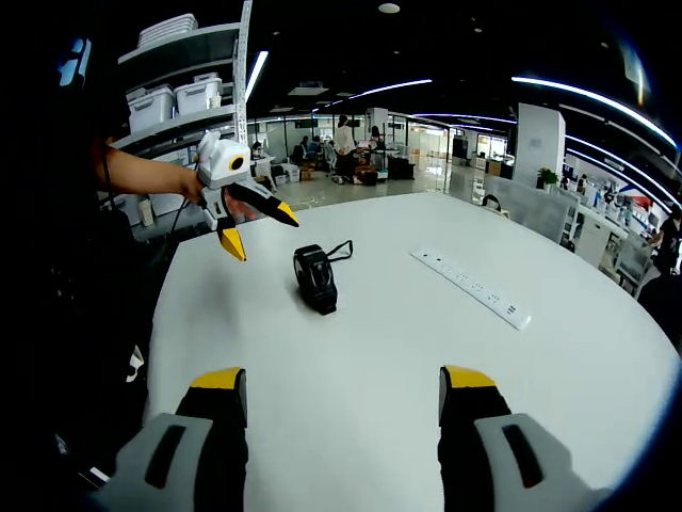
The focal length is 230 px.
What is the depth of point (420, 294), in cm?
37.3
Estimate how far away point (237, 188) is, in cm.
32.6
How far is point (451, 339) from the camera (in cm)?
28.3
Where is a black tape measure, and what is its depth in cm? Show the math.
Pixel: (311, 260)
Edge pixels: (322, 250), (329, 311)
Size in pixels = √((329 − 322)² + (311 − 250)²) = 61 px
Real size ≈ 9.4 cm
Depth = focal length × real size / size in pixels = 230 × 9.4 / 61 = 35.4 cm
